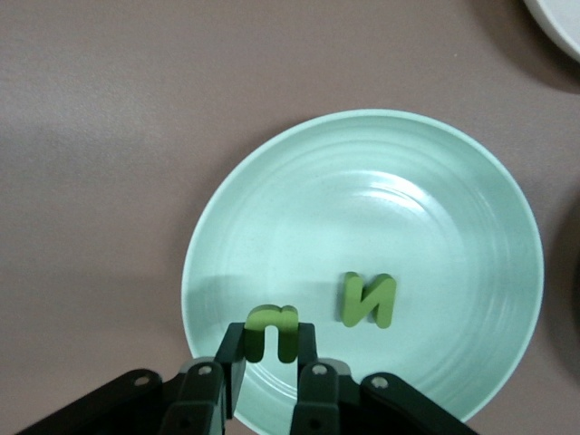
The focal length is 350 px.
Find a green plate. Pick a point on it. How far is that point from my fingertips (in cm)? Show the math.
Where the fingertips would meet: pixel (270, 354), depth ≈ 16.4 cm
Green plate: pixel (365, 192), depth ≈ 20.3 cm
Forward = object depth − fingertip depth = 20.3 − 16.4 = 3.9 cm
Right of the fingertips ≈ 5.2 cm
Down from the fingertips ≈ -7.9 cm
Total distance = √(forward² + right² + down²) = √(3.9² + 5.2² + (-7.9)²) = 10.2 cm
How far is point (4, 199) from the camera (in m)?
0.19
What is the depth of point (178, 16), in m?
0.18
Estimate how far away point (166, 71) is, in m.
0.19
